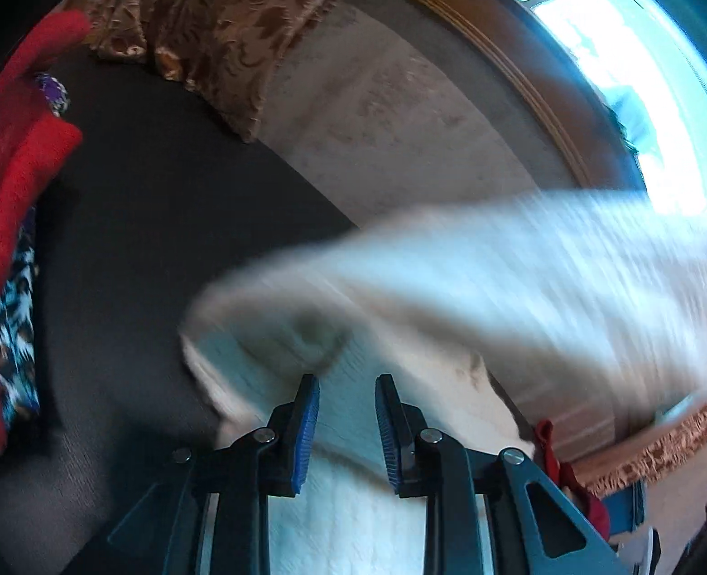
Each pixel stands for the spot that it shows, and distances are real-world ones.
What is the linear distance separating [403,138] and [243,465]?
1.355ft

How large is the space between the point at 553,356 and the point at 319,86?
2.138ft

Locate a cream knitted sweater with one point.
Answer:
(353, 526)

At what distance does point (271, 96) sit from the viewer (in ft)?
1.154

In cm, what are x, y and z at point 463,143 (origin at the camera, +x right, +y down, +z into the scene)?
(15.9, -20.8, 34.3)

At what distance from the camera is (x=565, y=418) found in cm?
52.8

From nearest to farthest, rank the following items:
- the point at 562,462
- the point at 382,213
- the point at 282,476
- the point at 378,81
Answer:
1. the point at 282,476
2. the point at 378,81
3. the point at 382,213
4. the point at 562,462

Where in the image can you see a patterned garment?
(15, 354)

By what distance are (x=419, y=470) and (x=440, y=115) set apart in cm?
41.1

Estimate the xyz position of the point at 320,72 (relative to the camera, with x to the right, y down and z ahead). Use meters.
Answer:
(-0.046, -0.320, 0.321)

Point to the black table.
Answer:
(140, 263)

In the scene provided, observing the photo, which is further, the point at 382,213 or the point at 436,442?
the point at 382,213

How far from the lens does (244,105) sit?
298mm

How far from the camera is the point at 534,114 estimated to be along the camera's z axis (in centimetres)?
28.8

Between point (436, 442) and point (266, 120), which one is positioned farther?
point (266, 120)

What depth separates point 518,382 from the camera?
1.683ft

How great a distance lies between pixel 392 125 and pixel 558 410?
73.9 centimetres

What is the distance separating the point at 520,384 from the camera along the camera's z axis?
0.515 m

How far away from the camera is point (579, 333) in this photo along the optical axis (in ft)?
1.366

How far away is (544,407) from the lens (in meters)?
0.530
